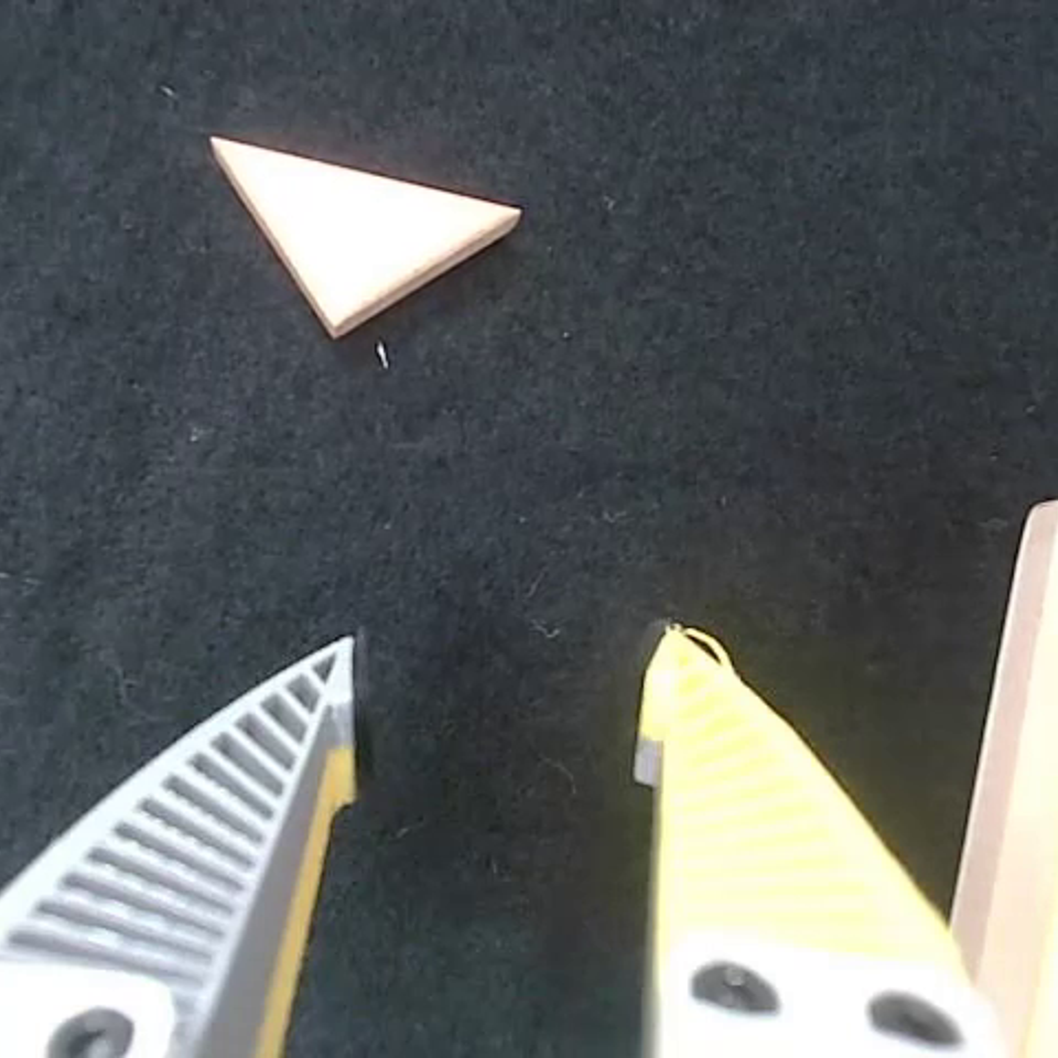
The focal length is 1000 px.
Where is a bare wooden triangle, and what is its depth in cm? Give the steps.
Pixel: (364, 221)
Edges: (328, 333), (366, 172)
Size in pixels = √((366 - 328)² + (333 - 172)²) = 165 px
Real size ≈ 2.6 cm
Depth = focal length · real size / size in pixels = 1000 · 2.6 / 165 = 15.8 cm
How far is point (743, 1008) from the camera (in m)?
0.075
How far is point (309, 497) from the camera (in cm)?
15.9
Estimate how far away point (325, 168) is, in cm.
15.8
